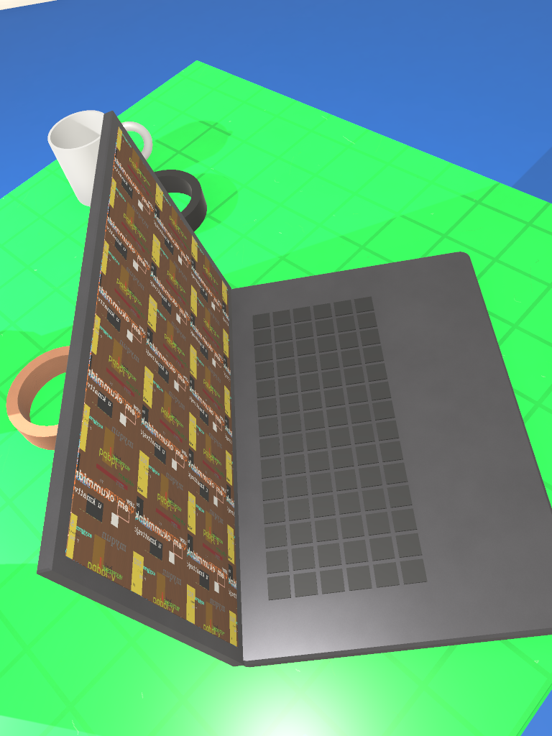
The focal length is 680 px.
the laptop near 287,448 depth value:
544 mm
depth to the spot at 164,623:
373 mm
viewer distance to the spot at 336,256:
675 mm
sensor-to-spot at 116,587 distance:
339 mm
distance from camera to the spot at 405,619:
455 mm
